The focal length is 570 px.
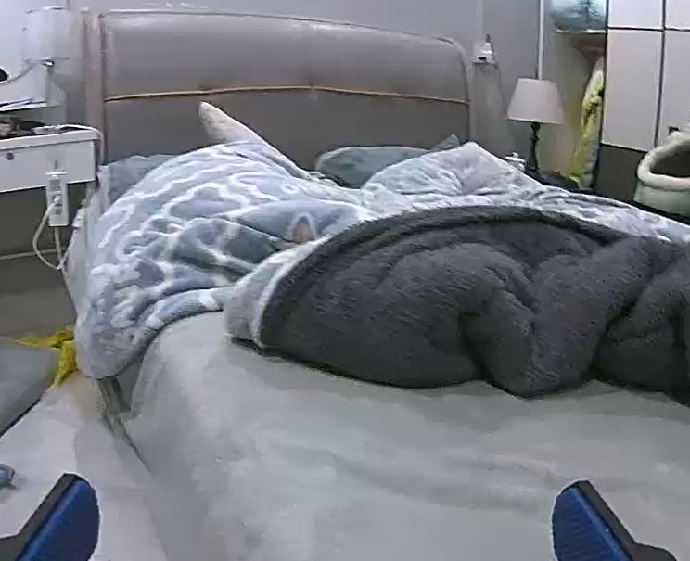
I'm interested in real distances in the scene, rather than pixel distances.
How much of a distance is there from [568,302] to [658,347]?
0.368ft

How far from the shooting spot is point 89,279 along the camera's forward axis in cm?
99.0

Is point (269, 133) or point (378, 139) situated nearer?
point (269, 133)

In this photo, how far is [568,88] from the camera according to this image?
8.981 ft

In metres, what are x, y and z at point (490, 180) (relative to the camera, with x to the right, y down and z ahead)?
(0.498, -0.347, 1.900)

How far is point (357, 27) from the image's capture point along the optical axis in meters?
2.054

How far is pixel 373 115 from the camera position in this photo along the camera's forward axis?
2055mm

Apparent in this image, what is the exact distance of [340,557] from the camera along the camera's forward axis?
1.207ft

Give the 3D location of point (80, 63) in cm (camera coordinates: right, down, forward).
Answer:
(-81.6, -69.4, 155.9)

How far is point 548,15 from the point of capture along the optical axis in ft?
8.595

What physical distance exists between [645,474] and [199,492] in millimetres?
439

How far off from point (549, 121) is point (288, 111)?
1300 millimetres

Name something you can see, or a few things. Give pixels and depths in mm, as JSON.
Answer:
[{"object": "blue patterned quilt", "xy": [196, 237], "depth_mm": 842}, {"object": "headboard", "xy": [279, 80], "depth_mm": 1843}, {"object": "bed", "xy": [420, 543], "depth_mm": 366}, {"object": "white dressing table", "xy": [1, 163], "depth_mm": 1313}]

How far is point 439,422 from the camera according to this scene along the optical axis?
1.694ft

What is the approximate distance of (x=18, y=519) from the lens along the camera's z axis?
2.919ft

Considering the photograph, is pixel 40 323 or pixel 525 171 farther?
pixel 525 171

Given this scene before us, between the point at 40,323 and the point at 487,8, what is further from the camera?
the point at 487,8

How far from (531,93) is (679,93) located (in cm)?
70.3
